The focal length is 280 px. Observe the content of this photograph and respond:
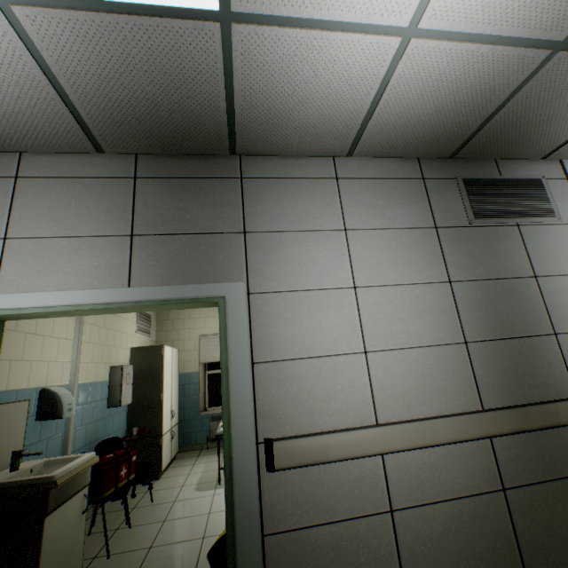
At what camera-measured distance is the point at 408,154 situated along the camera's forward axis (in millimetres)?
2553

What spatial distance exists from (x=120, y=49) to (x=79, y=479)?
3.12 meters

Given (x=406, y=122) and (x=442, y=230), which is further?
(x=442, y=230)

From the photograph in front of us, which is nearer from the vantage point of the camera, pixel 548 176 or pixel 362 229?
pixel 362 229

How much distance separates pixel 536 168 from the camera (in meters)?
2.79

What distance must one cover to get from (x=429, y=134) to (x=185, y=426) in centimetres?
669

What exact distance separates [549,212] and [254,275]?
2818 millimetres

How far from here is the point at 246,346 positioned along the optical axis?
1.93m

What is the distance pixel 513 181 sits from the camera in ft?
8.84

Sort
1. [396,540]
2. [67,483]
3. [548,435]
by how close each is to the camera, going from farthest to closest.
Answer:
[67,483] > [548,435] > [396,540]

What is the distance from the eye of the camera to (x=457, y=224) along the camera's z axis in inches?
97.7

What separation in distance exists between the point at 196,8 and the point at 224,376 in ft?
6.61

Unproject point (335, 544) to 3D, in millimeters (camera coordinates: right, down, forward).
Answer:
(312, 1565, 1706)

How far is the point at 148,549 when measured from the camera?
273 cm

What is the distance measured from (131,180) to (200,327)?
16.5 feet

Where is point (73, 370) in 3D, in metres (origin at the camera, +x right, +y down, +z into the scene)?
(-2.45, 1.01, 3.31)

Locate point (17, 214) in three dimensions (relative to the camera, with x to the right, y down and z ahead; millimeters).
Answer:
(-1882, -492, 2004)

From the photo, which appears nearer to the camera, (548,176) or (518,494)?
(518,494)

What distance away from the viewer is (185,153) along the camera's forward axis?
2.28m

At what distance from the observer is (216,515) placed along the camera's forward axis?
3260 mm

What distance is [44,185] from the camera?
2088 millimetres

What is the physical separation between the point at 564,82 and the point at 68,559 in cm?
507

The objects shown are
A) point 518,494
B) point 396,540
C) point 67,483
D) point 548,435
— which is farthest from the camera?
point 67,483
